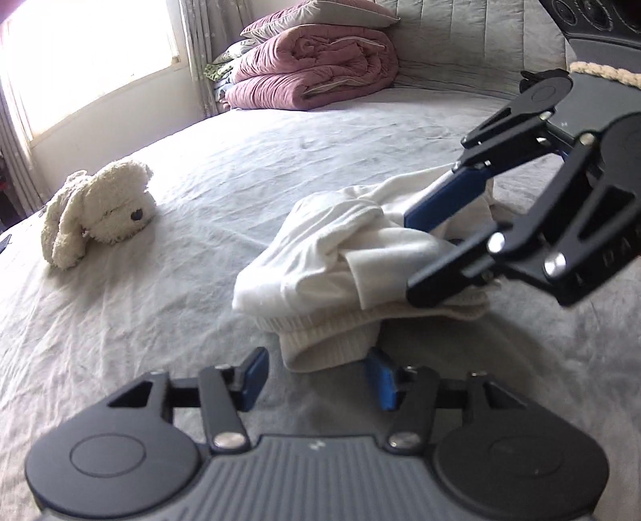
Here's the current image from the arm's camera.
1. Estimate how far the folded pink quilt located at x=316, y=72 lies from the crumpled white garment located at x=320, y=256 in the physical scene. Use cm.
Best guess: 94.7 cm.
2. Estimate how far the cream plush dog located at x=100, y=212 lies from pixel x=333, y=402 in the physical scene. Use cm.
Best guess: 40.1 cm.
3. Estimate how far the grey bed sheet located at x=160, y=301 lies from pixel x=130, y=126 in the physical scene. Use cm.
Best guess: 235.7 cm.
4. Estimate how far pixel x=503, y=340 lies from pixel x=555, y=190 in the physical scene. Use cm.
Best guess: 11.3 cm.
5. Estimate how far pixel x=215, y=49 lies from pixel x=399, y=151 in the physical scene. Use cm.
Best guess: 224.2 cm.
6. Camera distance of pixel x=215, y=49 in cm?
Estimated at 169.8 cm.
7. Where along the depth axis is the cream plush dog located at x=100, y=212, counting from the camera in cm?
Looks like 33.7 cm.
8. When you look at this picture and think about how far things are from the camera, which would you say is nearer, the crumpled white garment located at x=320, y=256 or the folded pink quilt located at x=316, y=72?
The crumpled white garment, I think.
